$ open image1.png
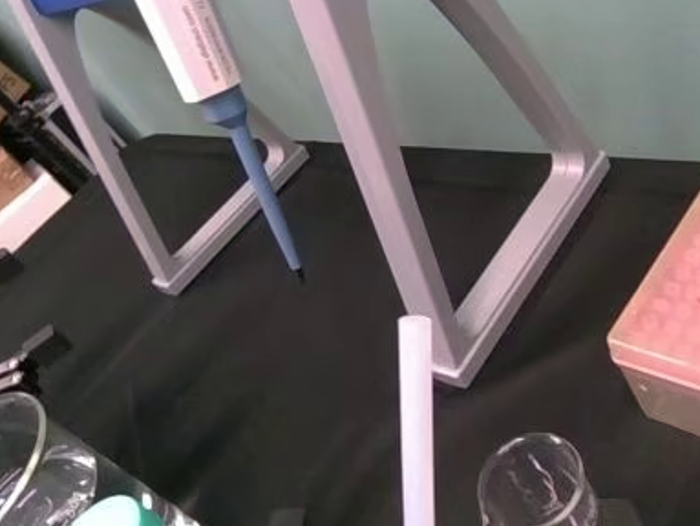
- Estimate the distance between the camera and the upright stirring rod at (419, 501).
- Roughly 0.15 m.
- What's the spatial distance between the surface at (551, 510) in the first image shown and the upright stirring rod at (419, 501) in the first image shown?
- Around 0.14 m, point to point.
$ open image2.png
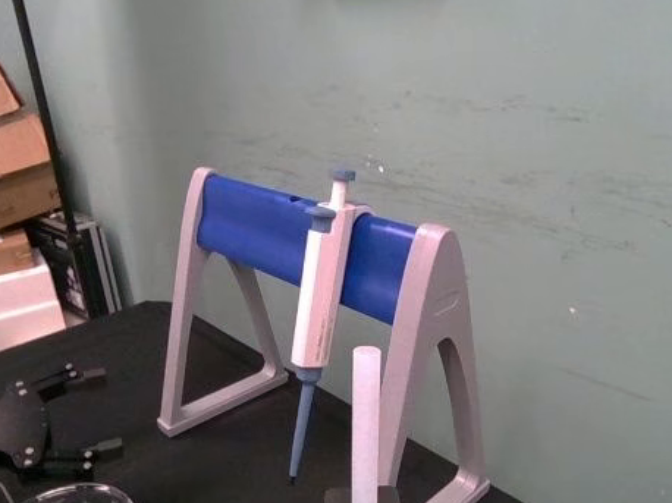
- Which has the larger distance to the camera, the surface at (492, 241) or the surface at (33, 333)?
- The surface at (33, 333) is farther.
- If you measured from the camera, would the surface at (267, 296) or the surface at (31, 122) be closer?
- The nearer one is the surface at (267, 296).
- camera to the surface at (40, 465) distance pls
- About 0.41 m.
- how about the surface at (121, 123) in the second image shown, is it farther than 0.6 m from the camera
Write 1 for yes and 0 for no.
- 1
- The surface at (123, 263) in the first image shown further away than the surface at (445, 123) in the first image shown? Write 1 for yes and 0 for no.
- 0
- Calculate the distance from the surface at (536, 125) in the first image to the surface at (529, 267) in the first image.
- Just about 0.08 m.
